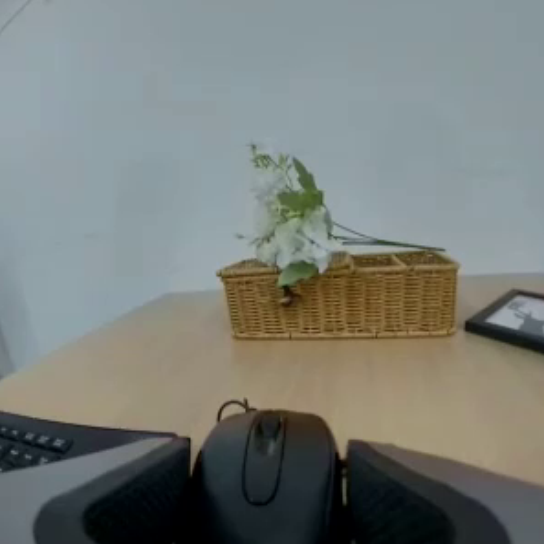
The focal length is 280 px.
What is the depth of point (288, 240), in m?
0.30
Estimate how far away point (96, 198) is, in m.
0.75
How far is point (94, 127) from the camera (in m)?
0.68
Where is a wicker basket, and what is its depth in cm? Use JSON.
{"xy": [367, 293], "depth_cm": 31.5}
